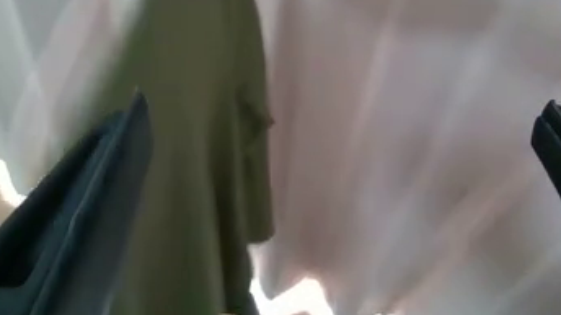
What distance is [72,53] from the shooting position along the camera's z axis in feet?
2.520

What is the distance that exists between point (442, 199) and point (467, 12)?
0.993 feet

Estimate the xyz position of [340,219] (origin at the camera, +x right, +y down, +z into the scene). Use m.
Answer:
(0.099, 0.101, 0.859)

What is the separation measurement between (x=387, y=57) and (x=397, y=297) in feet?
1.849

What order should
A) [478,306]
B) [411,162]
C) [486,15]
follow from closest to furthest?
1. [486,15]
2. [411,162]
3. [478,306]

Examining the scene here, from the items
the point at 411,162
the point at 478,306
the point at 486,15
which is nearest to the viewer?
the point at 486,15

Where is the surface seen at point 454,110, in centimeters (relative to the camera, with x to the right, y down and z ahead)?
(20.4, -5.5, 60.3)

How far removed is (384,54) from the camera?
0.584 meters

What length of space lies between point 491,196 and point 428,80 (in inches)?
8.22

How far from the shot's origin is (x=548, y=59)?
51.4 centimetres

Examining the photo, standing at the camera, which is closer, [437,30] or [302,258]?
[437,30]

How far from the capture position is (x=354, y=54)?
1.965 ft

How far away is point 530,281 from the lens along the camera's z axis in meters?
0.801

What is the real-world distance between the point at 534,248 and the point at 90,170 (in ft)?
2.500

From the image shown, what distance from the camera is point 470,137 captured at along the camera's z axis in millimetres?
627

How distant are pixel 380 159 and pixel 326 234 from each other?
0.793 ft

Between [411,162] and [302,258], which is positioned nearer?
[411,162]

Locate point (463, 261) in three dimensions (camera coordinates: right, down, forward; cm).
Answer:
(29.3, 16.6, 82.6)

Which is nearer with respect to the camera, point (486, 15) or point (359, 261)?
point (486, 15)

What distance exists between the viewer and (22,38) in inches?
30.41

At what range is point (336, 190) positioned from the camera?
0.804m

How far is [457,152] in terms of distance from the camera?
65.0cm

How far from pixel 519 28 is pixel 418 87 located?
13.1cm
